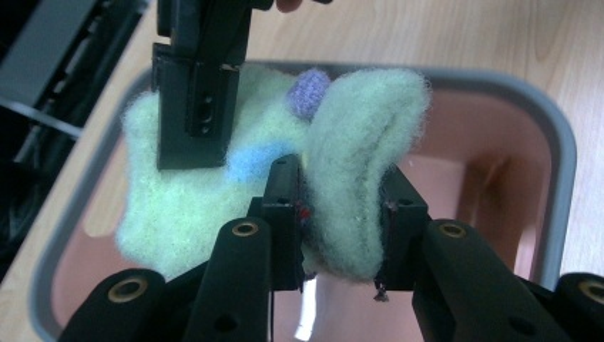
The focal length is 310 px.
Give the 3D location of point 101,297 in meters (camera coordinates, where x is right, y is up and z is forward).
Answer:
(-0.035, -0.022, 0.053)

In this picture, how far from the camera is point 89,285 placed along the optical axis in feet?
0.730

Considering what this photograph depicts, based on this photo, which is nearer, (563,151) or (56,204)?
(563,151)

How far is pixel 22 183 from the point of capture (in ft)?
4.528

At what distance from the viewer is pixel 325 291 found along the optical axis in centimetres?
20.6

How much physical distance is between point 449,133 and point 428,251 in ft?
0.415

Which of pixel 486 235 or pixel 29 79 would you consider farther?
pixel 29 79

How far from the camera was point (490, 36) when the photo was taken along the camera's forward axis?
228 mm

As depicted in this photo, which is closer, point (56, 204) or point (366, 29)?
point (366, 29)

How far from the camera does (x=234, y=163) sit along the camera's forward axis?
98 mm

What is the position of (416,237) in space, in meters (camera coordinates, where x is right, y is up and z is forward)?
(0.027, -0.016, 0.074)

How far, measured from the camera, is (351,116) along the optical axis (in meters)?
0.079

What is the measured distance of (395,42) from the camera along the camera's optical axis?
0.259m

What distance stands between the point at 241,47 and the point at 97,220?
20.9 centimetres

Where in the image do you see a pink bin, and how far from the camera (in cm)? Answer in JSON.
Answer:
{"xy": [500, 150], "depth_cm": 16.0}

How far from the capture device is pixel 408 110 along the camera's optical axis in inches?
3.14

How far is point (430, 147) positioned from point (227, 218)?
152 mm

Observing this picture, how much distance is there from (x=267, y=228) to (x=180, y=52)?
0.057 metres
